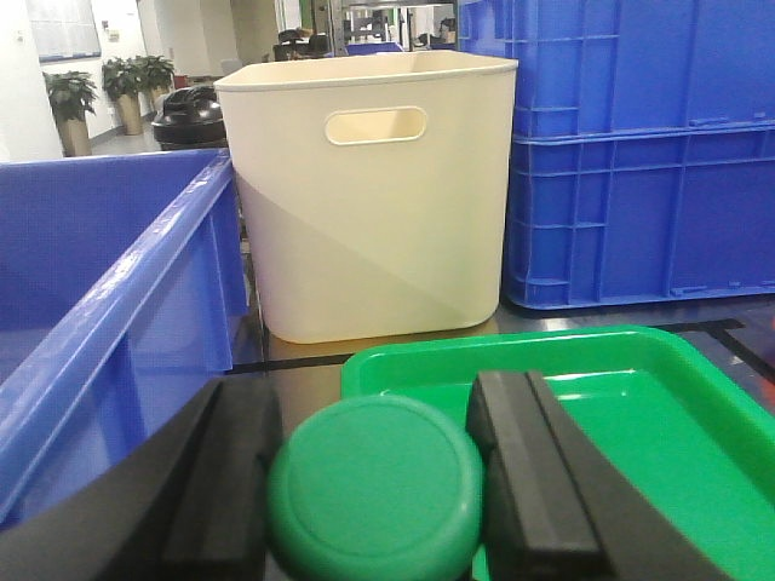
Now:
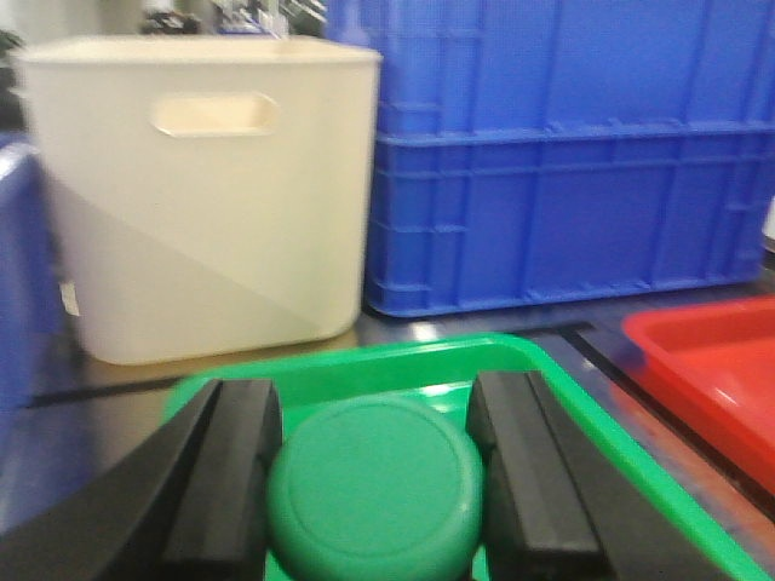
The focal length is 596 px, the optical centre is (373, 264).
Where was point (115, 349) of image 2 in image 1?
[294, 330]
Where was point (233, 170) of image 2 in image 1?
[388, 173]
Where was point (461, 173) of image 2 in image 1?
[599, 171]
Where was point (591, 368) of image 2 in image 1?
[739, 363]
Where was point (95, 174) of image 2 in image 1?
[278, 180]
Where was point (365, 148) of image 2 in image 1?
[505, 150]
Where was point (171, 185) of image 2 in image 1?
[337, 188]
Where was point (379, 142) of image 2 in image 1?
[518, 143]
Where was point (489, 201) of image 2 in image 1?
[628, 197]
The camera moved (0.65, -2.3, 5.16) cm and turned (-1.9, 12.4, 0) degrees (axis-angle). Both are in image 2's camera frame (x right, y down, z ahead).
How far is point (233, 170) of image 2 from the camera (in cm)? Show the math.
Match in image 1: (388, 173)
Lens distortion: small
Without the rotation = (388, 173) rotated by (1.9, -12.4, 0) degrees = (257, 151)
Shift in x = 257 − 233 = 24 px
Pixels from centre = 257 − 373 = -116 px
Depth = (focal length × move right − pixels from centre × move ahead) / shift = (596 × 0.65 − (-116) × 5.16) / 24 = (387.4 − (-598.56)) / 24 = 985.96 / 24 = 41.1 cm
